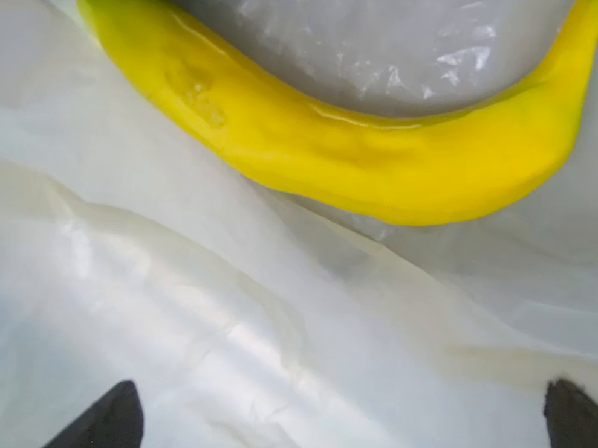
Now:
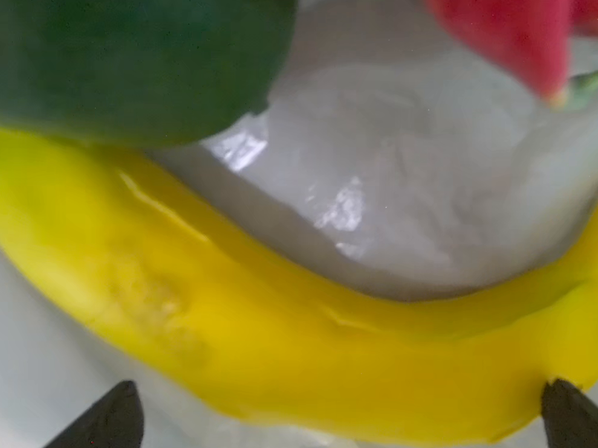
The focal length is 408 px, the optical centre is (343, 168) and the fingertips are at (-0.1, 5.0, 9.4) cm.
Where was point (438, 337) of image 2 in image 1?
[401, 127]
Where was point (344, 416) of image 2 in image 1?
[328, 182]
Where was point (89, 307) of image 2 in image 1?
[155, 89]
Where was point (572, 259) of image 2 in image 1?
[540, 68]
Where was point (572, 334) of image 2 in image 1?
[527, 125]
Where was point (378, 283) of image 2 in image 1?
[381, 111]
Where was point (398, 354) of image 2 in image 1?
[367, 137]
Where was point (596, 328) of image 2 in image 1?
[552, 120]
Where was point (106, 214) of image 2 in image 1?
[162, 33]
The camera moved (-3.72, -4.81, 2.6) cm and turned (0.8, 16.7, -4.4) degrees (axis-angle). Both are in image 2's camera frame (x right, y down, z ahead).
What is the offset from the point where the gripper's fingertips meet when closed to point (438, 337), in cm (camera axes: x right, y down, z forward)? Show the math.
Same point in image 1: (401, 127)
Lens distortion: small
With the camera's turn undone = (401, 127) rotated by (-0.8, -16.7, 4.4) degrees = (284, 133)
Disparity in y = 133 - 337 = -204 px
Pixels from centre = 133 - 168 = -35 px
Depth = (focal length * move down - pixels from centre * move ahead) / disparity = (408 * (-4.81) - (-35) * 2.6) / (-204) = (-1962.48 - (-91)) / (-204) = -1871.48 / (-204) = 9.2 cm
Right of the camera ~ 2.1 cm
Down from the camera ~ 3.6 cm
From the fingertips = (right, down, depth) - fingertips = (2.1, 3.6, 9.2) - (-0.1, 5.0, 9.4) = (2.2, -1.4, -0.2) cm
Would the fingertips close on that exact spot? maybe
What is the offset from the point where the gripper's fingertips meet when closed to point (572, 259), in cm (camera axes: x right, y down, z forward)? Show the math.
Same point in image 1: (540, 68)
Lens distortion: small
With the camera's turn undone = (540, 68) rotated by (-0.8, -16.7, 4.4) degrees = (414, 92)
Disparity in y = 92 - 259 = -167 px
Pixels from centre = 92 - 168 = -76 px
Depth = (focal length * move down - pixels from centre * move ahead) / disparity = (408 * (-4.81) - (-76) * 2.6) / (-167) = (-1962.48 - (-197.6)) / (-167) = -1764.88 / (-167) = 10.6 cm
Right of the camera = (x - centre x) * depth / focal length = (572 - 343) * 10.6 / 408 = 5.9 cm
Down from the camera = (y - centre y) * depth / focal length = (259 - 168) * 10.6 / 408 = 2.4 cm
From the fingertips = (right, down, depth) - fingertips = (5.9, 2.4, 10.6) - (-0.1, 5.0, 9.4) = (6.0, -2.6, 1.2) cm
Would the fingertips close on that exact spot? no
